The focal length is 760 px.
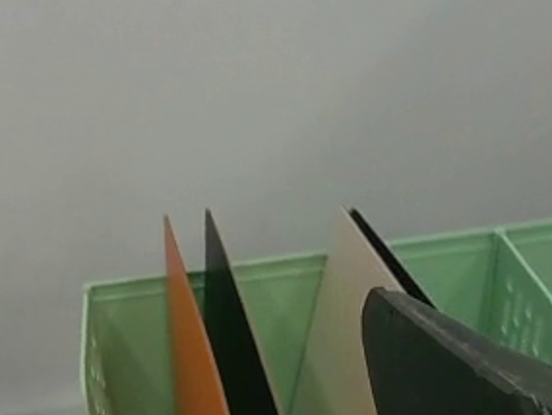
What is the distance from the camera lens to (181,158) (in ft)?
2.060

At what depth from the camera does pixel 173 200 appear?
2.121 ft

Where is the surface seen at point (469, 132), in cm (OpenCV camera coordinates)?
(16.1, -6.3, 67.4)

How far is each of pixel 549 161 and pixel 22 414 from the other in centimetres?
54.3

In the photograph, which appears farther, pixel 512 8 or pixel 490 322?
pixel 512 8

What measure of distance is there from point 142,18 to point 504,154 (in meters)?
0.336

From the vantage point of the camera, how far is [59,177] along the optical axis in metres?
0.612

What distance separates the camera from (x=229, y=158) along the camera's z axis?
0.638 metres

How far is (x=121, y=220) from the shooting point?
2.114ft

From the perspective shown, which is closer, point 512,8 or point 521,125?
point 512,8

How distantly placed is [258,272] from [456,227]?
1.089 feet

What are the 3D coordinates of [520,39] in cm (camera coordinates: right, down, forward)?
(19.2, -13.4, 64.1)

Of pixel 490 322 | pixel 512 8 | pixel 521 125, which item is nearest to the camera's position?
pixel 490 322

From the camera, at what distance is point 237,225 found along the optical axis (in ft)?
2.207

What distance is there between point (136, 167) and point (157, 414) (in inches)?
8.81

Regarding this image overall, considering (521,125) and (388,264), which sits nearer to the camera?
(388,264)

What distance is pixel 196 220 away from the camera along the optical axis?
2.166ft

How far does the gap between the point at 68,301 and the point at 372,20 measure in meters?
0.356

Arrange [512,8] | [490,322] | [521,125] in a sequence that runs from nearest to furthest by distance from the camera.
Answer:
[490,322]
[512,8]
[521,125]

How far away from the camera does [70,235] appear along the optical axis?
2.104ft

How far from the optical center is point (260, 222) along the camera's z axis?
2.216 feet

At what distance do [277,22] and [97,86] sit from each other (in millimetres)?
147

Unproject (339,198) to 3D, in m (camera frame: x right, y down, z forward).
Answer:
(0.053, -0.007, 0.681)
